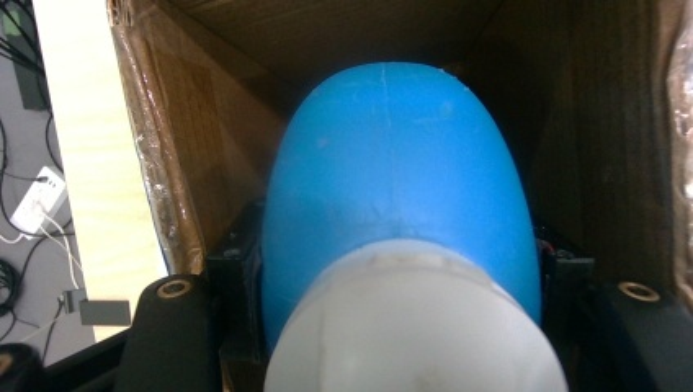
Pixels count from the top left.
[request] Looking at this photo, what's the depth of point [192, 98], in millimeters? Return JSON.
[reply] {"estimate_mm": 92}
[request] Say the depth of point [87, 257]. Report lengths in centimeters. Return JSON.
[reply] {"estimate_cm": 29}
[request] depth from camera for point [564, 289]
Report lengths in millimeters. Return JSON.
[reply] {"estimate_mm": 74}
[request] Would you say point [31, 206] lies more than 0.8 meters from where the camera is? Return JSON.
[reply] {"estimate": true}
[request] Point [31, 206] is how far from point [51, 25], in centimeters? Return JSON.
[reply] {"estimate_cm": 108}
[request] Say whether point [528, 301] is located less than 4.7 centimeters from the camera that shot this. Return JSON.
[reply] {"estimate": false}
